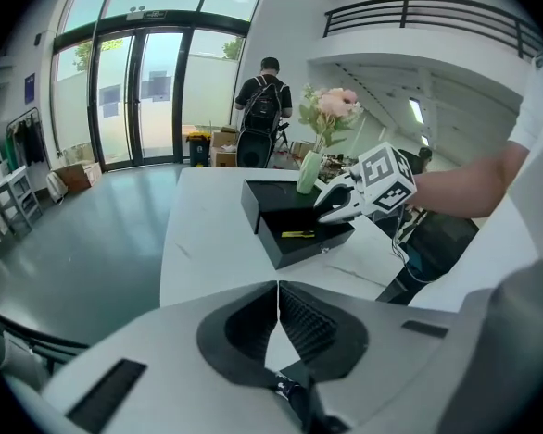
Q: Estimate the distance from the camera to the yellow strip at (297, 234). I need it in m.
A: 0.36 m.
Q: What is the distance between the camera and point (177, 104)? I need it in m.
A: 1.71 m.
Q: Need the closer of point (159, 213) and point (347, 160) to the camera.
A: Point (159, 213).
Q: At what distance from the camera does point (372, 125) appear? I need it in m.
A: 3.55 m.
